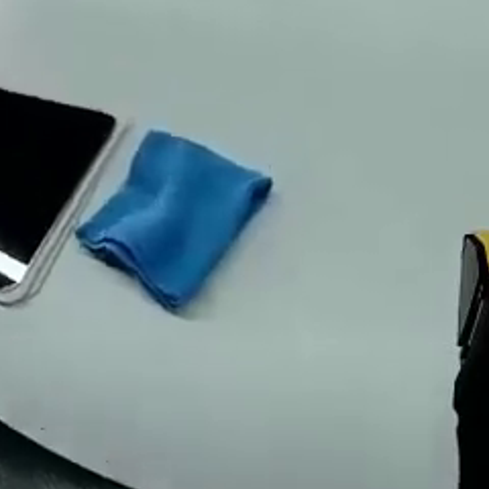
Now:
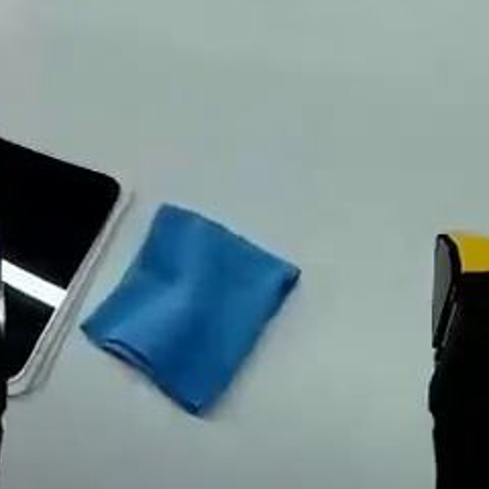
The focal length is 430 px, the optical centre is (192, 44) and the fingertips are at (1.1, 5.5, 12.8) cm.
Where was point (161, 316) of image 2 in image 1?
[145, 225]
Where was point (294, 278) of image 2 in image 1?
[266, 187]
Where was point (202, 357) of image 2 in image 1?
[180, 261]
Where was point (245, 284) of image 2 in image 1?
[219, 194]
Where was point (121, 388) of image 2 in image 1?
[108, 289]
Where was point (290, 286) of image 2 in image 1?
[263, 194]
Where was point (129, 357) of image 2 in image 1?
[119, 256]
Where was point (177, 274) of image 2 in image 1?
[159, 188]
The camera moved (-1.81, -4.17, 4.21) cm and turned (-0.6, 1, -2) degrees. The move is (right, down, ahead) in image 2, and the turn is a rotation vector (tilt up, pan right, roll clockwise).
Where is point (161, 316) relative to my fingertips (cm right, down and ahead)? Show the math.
Match in image 1: (145, 225)
Lens distortion: too large to triangulate
Estimated depth ≈ 18.4 cm
Right of the camera ≈ -1.6 cm
Down from the camera ≈ 13.7 cm
From the fingertips = (right, down, depth) − fingertips = (-1.6, 13.7, 18.4) − (1.1, 5.5, 12.8) = (-2.7, 8.2, 5.6) cm
If I closed now, would that point be between the fingertips? no
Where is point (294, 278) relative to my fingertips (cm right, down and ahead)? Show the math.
Match in image 1: (266, 187)
Lens distortion: too large to triangulate
Estimated depth ≈ 20.5 cm
Right of the camera ≈ 5.5 cm
Down from the camera ≈ 12.8 cm
From the fingertips = (right, down, depth) − fingertips = (5.5, 12.8, 20.5) − (1.1, 5.5, 12.8) = (4.4, 7.3, 7.7) cm
If I closed now, would that point be between the fingertips? no
